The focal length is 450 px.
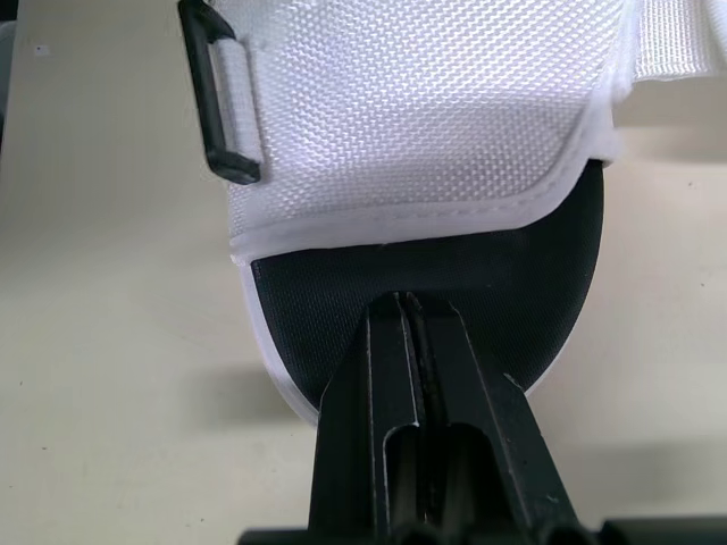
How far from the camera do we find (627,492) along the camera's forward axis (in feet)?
0.339

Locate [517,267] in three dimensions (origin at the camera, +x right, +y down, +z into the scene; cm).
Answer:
(3.3, -0.2, 9.8)

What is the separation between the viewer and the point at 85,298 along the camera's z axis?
0.377 feet

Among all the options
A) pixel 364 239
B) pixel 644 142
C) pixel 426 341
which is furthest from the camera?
pixel 644 142

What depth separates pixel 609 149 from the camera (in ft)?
0.347

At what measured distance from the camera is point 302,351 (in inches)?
4.01

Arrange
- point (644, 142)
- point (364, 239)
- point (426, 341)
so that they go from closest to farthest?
point (426, 341), point (364, 239), point (644, 142)

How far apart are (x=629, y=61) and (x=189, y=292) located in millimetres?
118

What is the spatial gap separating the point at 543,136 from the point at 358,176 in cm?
3.9

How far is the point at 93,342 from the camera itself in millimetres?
112

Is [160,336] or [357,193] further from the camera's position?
[160,336]

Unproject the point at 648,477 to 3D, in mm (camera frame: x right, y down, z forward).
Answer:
(67, 49, 105)

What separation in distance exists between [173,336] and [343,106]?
7.1 cm

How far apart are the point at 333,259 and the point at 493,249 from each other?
0.117 feet

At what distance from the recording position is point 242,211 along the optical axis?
0.330ft

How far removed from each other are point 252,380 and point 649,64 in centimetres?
12.9

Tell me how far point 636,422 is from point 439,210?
7.3 cm

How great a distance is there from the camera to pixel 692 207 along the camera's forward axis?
125 mm

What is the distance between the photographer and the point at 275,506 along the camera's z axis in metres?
0.102

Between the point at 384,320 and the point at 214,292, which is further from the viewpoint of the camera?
the point at 214,292

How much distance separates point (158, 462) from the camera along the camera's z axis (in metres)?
0.105

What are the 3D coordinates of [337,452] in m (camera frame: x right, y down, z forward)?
(-0.004, 0.024, 0.059)

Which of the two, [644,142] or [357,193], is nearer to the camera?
[357,193]
